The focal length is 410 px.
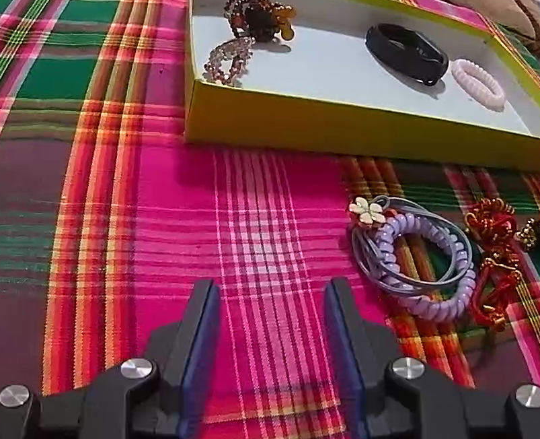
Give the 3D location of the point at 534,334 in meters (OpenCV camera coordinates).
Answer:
(0.131, 0.061, 0.171)

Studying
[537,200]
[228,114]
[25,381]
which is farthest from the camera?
[537,200]

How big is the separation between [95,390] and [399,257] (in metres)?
0.14

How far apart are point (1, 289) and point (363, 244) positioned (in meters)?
0.14

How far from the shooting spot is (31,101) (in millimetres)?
173

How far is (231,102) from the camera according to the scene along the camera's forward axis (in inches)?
6.59

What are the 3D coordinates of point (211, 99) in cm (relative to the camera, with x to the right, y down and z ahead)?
(-2.4, -4.9, 16.5)

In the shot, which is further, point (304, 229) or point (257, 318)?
point (304, 229)

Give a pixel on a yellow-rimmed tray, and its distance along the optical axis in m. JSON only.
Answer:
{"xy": [368, 132], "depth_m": 0.194}

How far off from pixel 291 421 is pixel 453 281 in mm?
93

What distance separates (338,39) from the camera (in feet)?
0.92

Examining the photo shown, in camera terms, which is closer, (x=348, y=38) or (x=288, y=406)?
(x=288, y=406)

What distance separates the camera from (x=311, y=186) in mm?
190

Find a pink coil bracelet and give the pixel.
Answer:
(478, 82)

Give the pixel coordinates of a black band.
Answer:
[404, 52]

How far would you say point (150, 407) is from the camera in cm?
7.4

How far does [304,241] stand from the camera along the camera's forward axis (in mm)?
170

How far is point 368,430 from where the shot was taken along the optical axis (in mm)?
70

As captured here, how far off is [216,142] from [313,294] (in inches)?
3.21

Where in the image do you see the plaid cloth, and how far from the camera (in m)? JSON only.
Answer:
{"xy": [12, 184], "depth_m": 0.145}

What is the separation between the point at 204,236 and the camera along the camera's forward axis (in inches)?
6.28

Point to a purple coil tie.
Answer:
[415,261]
